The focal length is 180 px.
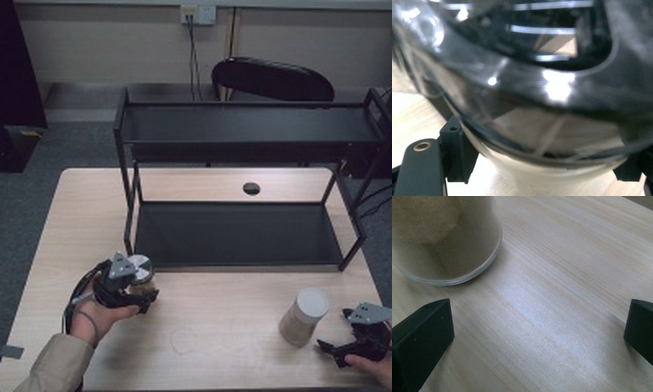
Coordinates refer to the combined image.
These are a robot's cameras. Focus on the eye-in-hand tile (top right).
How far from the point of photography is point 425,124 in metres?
0.180

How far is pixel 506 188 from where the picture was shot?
0.508 ft

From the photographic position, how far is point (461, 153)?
0.071 m

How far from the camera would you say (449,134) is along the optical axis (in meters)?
0.070

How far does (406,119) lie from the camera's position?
183 millimetres

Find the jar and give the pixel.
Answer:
(543,134)

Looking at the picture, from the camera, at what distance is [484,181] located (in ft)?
0.516
